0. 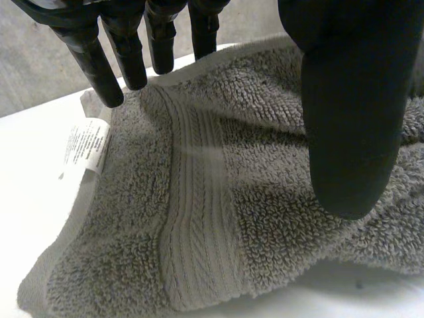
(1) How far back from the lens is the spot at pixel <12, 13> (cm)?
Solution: Approximately 51 cm.
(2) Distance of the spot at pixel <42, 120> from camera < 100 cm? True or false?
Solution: True.
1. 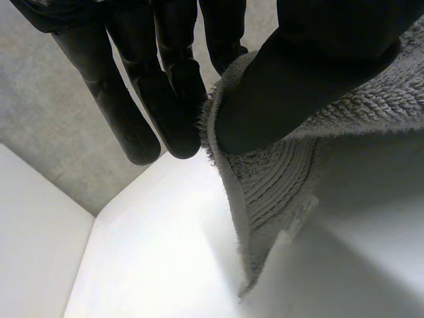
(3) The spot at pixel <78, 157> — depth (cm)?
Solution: Approximately 66 cm.
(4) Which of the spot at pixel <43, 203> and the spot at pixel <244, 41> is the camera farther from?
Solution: The spot at pixel <244, 41>.
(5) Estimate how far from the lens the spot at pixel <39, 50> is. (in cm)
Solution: Approximately 57 cm.
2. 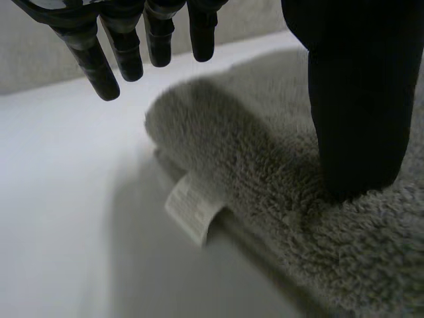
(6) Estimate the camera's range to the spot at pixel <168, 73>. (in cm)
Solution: Approximately 55 cm.
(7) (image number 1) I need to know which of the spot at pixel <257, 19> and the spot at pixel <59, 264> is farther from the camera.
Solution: The spot at pixel <257, 19>.
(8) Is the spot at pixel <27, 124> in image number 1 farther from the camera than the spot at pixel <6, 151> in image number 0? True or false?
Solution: True.
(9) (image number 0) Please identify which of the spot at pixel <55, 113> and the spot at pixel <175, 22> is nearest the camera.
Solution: The spot at pixel <55, 113>.
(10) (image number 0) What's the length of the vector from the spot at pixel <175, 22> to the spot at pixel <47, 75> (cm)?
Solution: Approximately 39 cm.
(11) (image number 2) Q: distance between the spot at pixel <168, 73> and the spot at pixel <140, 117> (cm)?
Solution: Approximately 19 cm.
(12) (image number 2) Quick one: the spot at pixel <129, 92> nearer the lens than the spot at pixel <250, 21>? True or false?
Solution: True.
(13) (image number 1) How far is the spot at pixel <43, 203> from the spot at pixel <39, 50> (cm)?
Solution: Approximately 34 cm.
